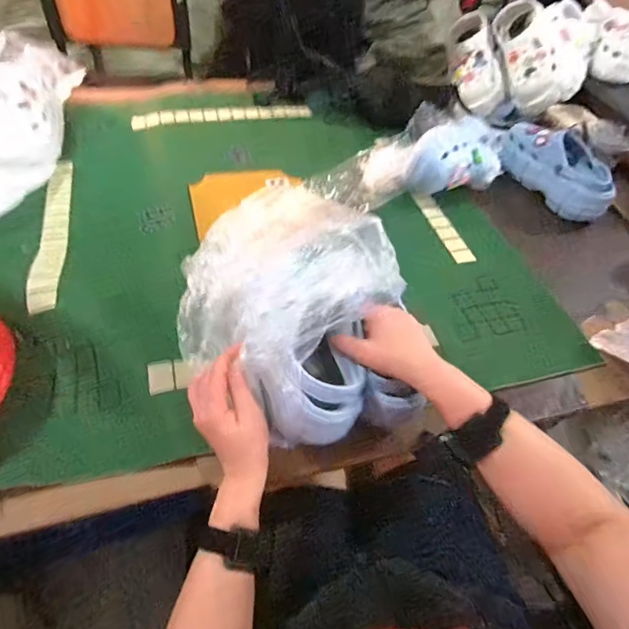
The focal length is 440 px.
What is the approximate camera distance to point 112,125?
3.094 ft

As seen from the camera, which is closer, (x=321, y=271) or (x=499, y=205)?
(x=321, y=271)

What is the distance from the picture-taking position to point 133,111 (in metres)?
0.98

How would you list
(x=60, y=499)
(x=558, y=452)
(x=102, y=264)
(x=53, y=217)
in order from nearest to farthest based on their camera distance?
(x=558, y=452), (x=60, y=499), (x=102, y=264), (x=53, y=217)

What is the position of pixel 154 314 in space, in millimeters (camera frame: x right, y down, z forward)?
(-230, 0, 626)

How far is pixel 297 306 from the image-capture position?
1.576 feet

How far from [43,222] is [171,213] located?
0.21m

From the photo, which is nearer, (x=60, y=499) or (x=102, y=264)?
(x=60, y=499)

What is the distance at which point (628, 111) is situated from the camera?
114.2 cm

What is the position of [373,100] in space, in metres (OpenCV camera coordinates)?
(0.139, -0.502, 1.020)

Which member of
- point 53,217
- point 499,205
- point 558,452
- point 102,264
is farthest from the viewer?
point 499,205

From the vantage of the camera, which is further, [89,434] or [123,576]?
[123,576]

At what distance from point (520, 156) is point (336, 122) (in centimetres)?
41.9

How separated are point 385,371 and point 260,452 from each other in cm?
15.8

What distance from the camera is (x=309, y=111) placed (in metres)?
1.06

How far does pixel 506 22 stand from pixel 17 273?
1.23 meters

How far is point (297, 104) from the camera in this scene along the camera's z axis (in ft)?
3.50

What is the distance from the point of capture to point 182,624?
367 millimetres

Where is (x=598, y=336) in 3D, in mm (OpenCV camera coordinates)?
(435, 33, 667)

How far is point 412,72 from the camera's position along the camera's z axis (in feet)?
4.47

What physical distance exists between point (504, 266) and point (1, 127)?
0.95m

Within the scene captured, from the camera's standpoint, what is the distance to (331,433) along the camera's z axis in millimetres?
479

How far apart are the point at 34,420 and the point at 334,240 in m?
0.41
